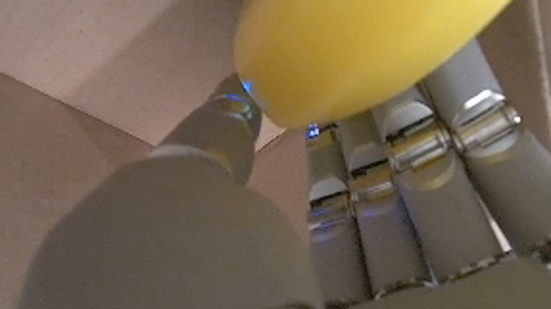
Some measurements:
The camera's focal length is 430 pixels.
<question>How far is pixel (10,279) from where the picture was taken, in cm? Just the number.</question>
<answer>17.5</answer>
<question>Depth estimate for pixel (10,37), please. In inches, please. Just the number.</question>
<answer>8.4</answer>
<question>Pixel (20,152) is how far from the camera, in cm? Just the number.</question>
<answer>20.8</answer>
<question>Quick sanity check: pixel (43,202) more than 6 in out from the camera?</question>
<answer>Yes.</answer>
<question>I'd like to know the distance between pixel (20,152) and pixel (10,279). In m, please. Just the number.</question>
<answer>0.059</answer>
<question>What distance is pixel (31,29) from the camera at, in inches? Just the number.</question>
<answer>8.4</answer>
